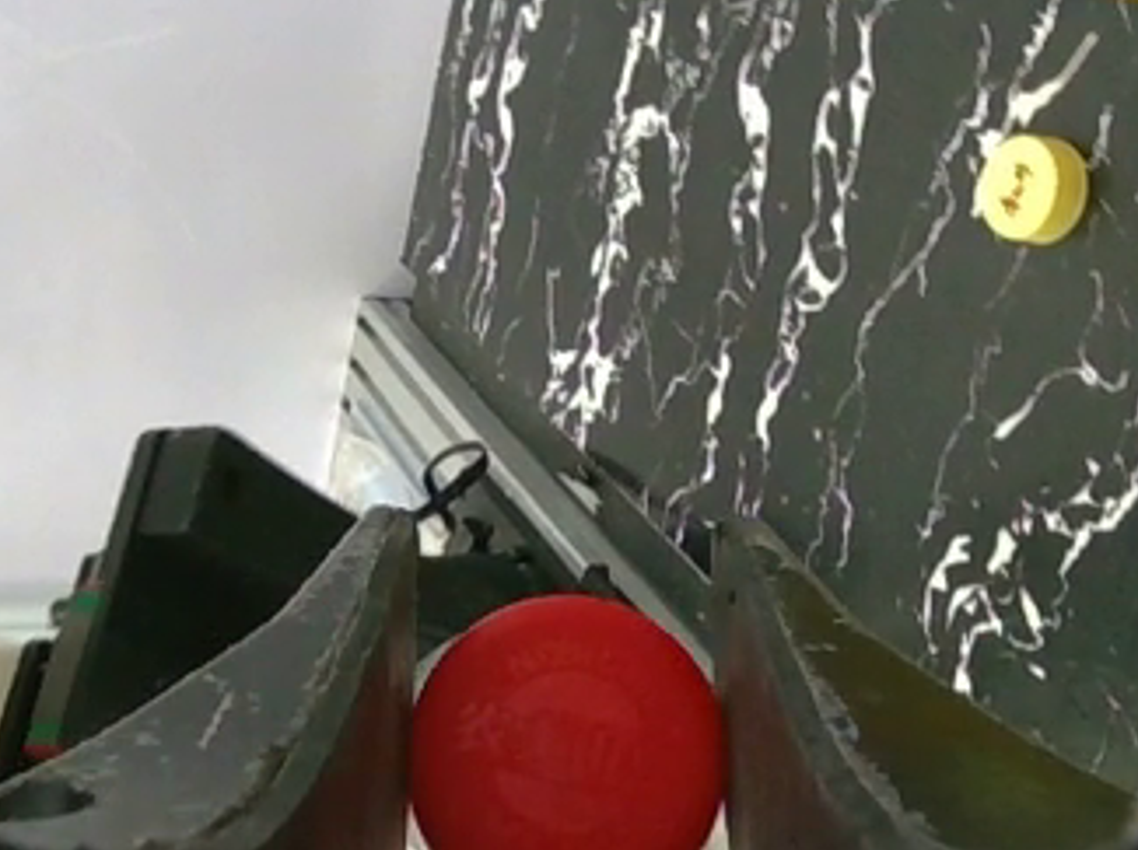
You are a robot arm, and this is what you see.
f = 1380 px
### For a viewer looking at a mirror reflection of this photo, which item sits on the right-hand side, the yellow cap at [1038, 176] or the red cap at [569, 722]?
the red cap

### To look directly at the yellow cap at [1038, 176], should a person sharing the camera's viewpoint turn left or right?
right

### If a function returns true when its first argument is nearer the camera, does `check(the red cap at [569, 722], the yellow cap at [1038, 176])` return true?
yes

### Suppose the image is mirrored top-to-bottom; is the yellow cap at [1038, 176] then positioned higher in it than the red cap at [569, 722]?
no

